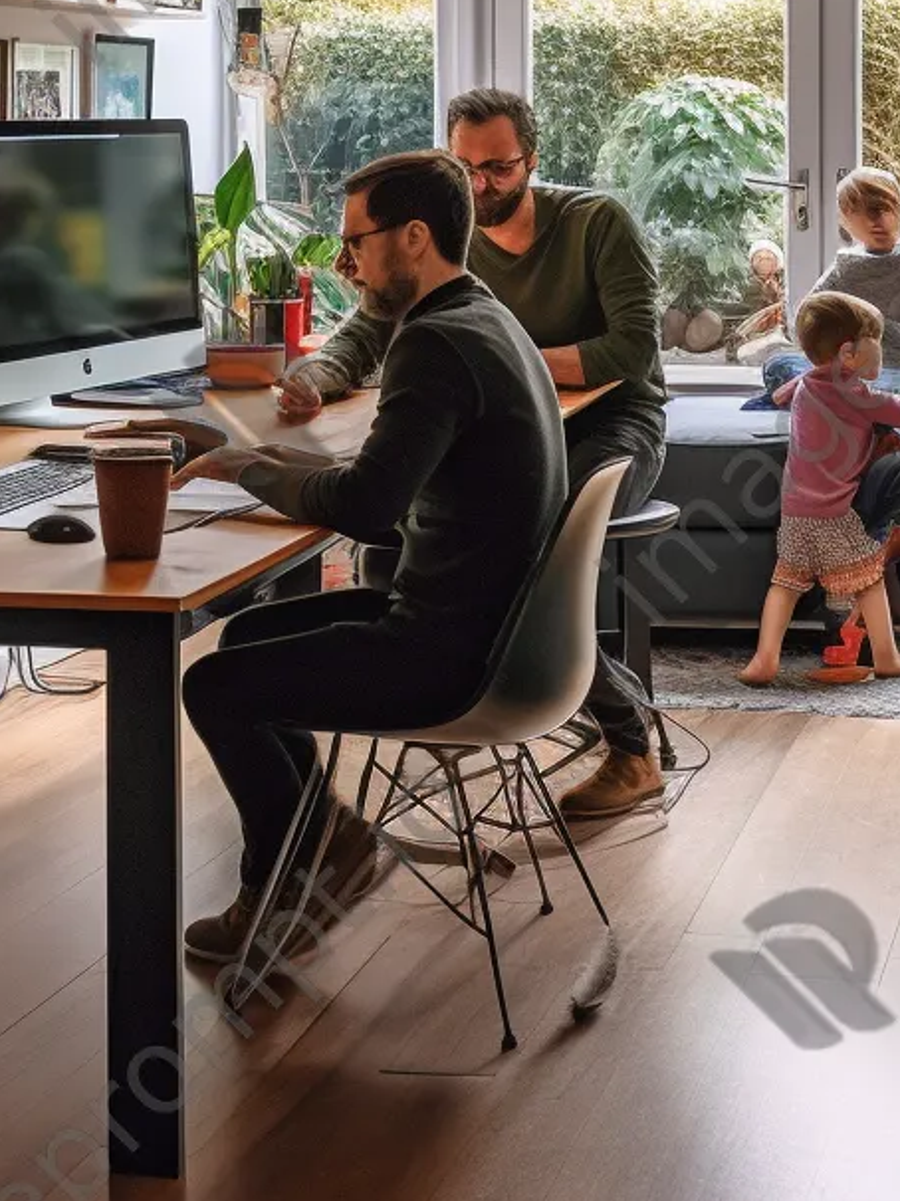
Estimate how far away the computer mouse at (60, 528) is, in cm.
307.0
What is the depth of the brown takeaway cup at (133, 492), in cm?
293.0
